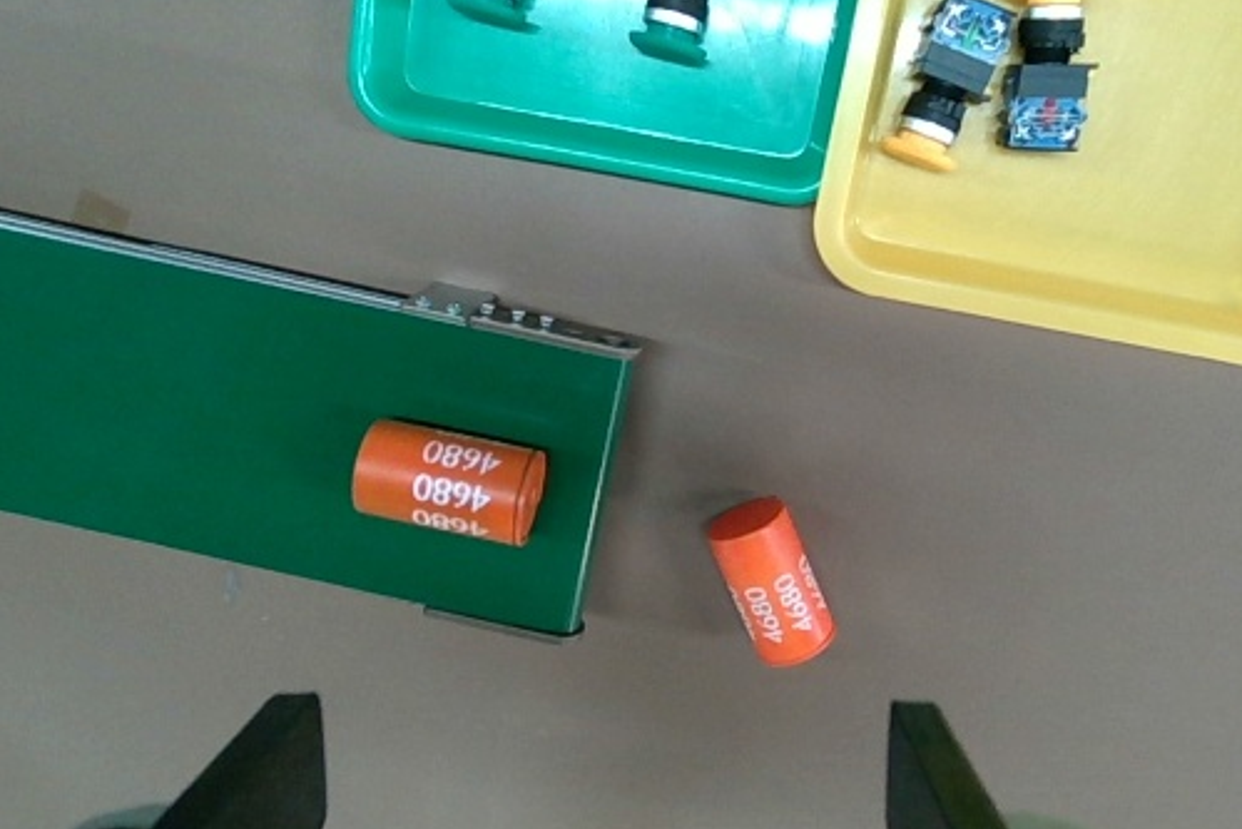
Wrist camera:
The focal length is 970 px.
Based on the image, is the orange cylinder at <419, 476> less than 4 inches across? Yes.
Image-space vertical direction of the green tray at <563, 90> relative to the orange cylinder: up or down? up
